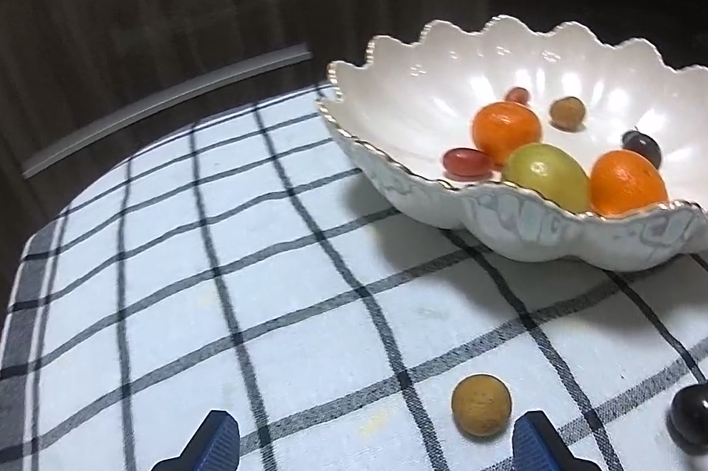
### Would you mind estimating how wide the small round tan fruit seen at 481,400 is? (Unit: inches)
0.9 in.

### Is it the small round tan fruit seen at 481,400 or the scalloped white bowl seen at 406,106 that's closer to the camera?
The small round tan fruit.

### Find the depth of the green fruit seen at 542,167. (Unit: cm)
18.2 cm.

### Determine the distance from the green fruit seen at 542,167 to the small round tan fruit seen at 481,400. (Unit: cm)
10.8 cm.

